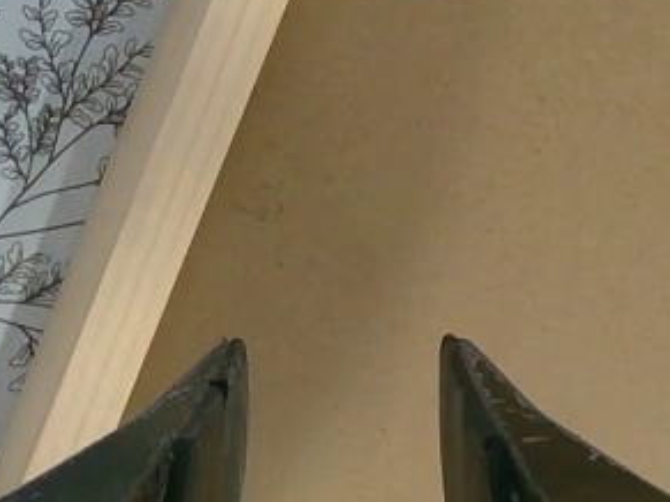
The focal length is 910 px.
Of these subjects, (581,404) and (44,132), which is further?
(581,404)

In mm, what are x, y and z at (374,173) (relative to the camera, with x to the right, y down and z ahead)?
(9, -18, 212)

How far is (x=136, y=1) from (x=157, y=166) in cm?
3.4

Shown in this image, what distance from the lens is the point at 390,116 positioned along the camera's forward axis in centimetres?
20.9

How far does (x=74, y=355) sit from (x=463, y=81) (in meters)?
0.107

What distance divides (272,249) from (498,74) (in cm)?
6.8

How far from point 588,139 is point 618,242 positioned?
0.028m

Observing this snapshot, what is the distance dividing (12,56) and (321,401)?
10.7cm

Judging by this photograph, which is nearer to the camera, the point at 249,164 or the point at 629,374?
the point at 249,164

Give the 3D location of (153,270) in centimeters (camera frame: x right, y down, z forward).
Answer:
(-3.7, 0.4, 18.4)

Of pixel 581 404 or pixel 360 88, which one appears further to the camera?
pixel 581 404

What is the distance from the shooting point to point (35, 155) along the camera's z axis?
18.0 cm

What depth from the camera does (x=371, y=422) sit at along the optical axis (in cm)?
22.8

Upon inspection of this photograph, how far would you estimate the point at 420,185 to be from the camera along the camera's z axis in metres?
0.217

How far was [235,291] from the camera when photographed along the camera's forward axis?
208 millimetres

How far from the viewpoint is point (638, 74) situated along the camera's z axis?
22.1 centimetres

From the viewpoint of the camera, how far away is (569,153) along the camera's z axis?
22.3 centimetres

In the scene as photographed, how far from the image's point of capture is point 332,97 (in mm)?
203

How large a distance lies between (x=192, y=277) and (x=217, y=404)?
91 mm

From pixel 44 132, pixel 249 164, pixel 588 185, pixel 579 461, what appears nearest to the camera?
pixel 579 461

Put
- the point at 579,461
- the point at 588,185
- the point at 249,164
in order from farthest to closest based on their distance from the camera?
the point at 588,185 → the point at 249,164 → the point at 579,461

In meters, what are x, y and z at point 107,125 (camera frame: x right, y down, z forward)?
(-0.046, -0.026, 0.185)

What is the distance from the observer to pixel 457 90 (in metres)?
0.213
